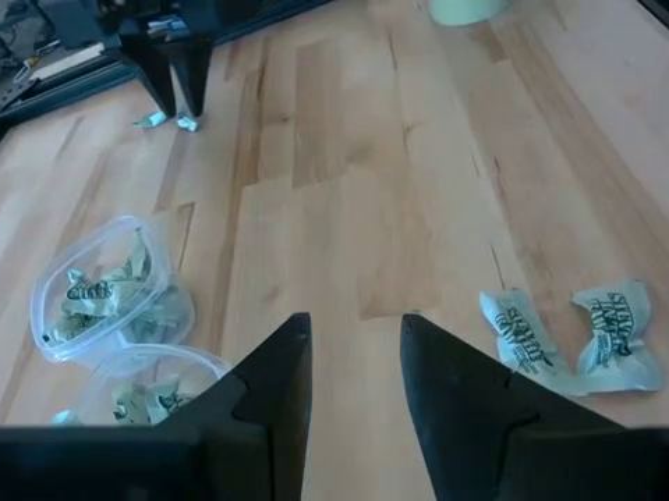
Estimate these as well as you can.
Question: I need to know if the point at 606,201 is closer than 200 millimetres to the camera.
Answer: No

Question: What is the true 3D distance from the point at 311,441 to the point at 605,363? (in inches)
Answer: 5.4 inches

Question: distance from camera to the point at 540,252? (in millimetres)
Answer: 243 millimetres

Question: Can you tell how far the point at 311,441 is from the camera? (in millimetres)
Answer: 219 millimetres

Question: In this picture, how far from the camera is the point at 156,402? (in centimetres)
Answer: 20.6 centimetres

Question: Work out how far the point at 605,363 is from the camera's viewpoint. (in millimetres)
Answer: 195 millimetres

